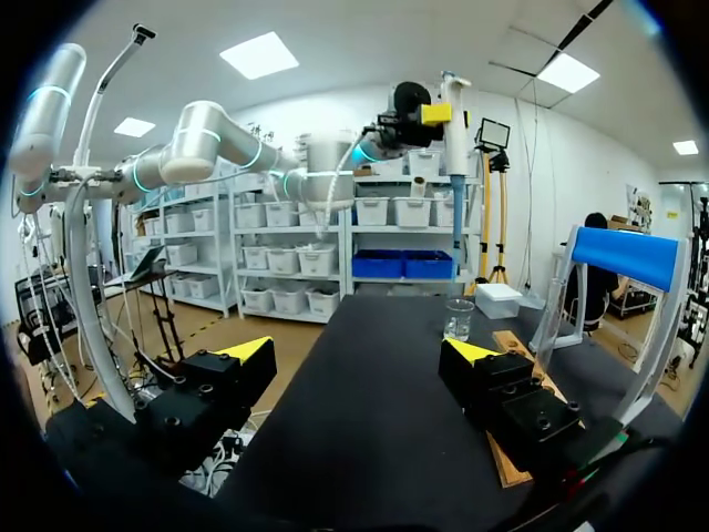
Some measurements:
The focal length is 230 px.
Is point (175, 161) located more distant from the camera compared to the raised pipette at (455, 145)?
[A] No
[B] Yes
B
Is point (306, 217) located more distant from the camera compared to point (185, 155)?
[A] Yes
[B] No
A
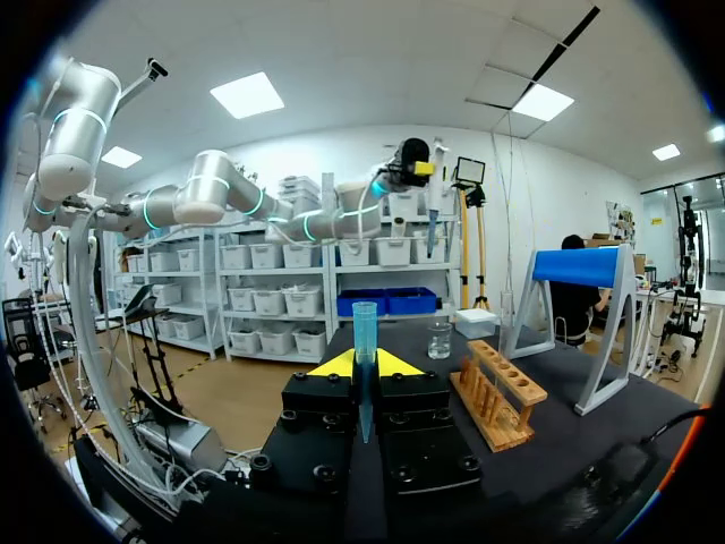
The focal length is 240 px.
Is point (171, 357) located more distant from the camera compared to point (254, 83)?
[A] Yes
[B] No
A
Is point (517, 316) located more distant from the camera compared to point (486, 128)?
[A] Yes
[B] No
B
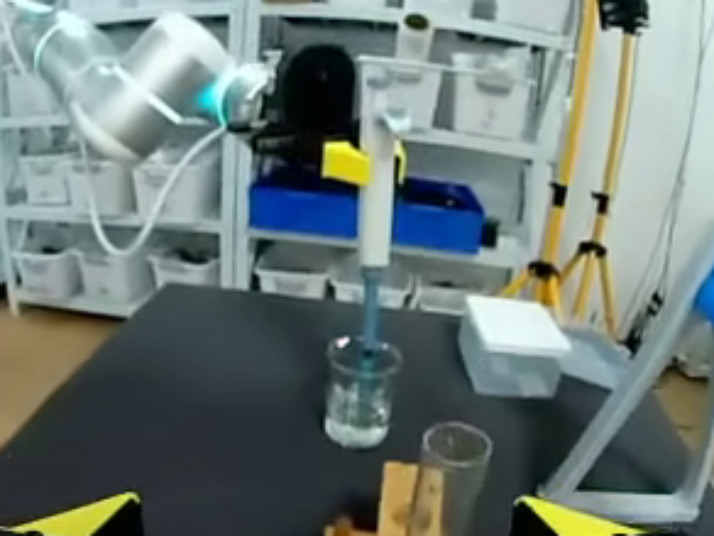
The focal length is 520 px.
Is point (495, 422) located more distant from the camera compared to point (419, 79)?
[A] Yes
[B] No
B
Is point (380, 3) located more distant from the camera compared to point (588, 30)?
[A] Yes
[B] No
A
